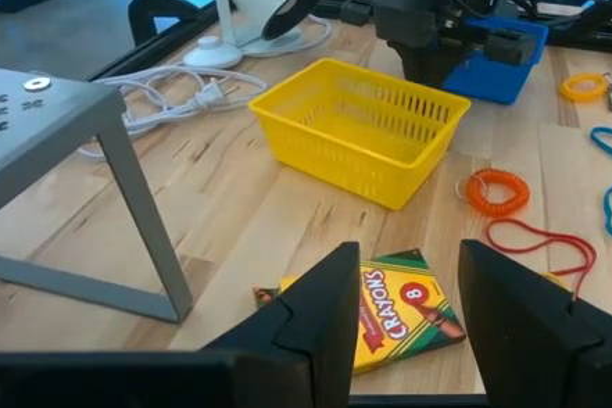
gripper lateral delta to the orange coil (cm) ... right 9.4
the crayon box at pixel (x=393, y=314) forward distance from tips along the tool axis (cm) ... 12.8
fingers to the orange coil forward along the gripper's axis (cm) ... 25.7
